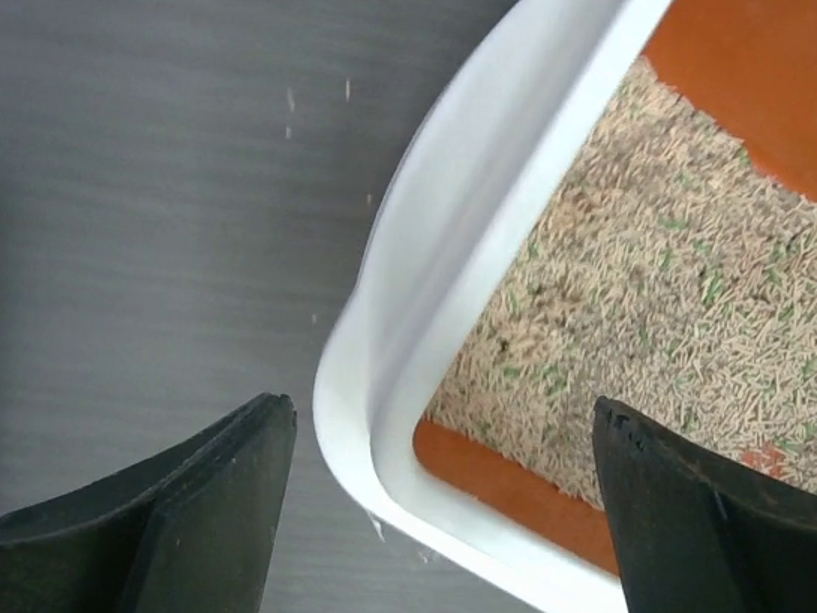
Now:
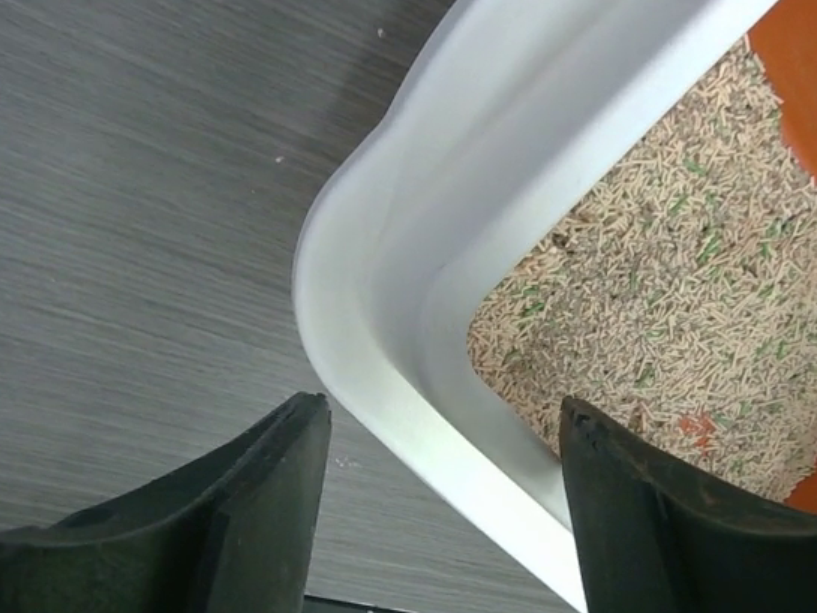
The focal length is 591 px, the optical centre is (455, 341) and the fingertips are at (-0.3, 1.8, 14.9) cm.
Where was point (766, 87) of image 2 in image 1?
[722, 133]
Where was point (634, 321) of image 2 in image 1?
[659, 373]
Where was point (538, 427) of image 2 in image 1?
[593, 492]
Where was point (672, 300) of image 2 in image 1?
[691, 345]
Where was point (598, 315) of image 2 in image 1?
[621, 376]
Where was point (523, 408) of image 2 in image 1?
[573, 476]
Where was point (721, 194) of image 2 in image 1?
[709, 237]
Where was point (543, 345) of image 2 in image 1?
[575, 416]
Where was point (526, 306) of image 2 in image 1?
[549, 385]
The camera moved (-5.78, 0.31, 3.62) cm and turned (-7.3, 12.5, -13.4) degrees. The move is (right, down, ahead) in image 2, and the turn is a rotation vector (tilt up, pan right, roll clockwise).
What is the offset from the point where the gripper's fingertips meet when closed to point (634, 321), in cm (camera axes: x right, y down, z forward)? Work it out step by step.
Match in image 1: (659, 373)
Lens distortion: small
Without the rotation = (659, 373) rotated by (7.3, -12.5, 13.4) degrees = (520, 328)
Disparity in x = 520 − 634 = -114 px
Pixels from centre = 520 − 455 = 65 px
Depth = (focal length × move right − pixels from centre × move ahead) ÷ disparity = (591 × (-5.78) − 65 × 3.62) ÷ (-114) = (-3415.98 − 235.3) ÷ (-114) = -3651.28 ÷ (-114) = 32.0 cm
Right of the camera = (x − centre x) × depth ÷ focal length = (634 − 455) × 32.0 ÷ 591 = 9.7 cm
Down from the camera = (y − centre y) × depth ÷ focal length = (321 − 341) × 32.0 ÷ 591 = -1.1 cm
From the fingertips = (right, down, depth) − fingertips = (9.7, -1.1, 32.0) − (-0.3, 1.8, 14.9) = (10.0, -2.9, 17.1) cm
If I closed now, would that point be between the fingertips? no
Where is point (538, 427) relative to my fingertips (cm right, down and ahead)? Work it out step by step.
Match in image 1: (593, 492)
Lens distortion: small
Without the rotation = (593, 492) rotated by (7.3, -12.5, 13.4) degrees = (433, 424)
Disparity in x = 433 − 538 = -105 px
Pixels from centre = 433 − 455 = -22 px
Depth = (focal length × move right − pixels from centre × move ahead) ÷ disparity = (591 × (-5.78) − (-22) × 3.62) ÷ (-105) = (-3415.98 − (-79.64)) ÷ (-105) = -3336.34 ÷ (-105) = 31.8 cm
Right of the camera = (x − centre x) × depth ÷ focal length = (538 − 455) × 31.8 ÷ 591 = 4.5 cm
Down from the camera = (y − centre y) × depth ÷ focal length = (427 − 341) × 31.8 ÷ 591 = 4.6 cm
From the fingertips = (right, down, depth) − fingertips = (4.5, 4.6, 31.8) − (-0.3, 1.8, 14.9) = (4.8, 2.8, 16.9) cm
If I closed now, would that point be between the fingertips? no
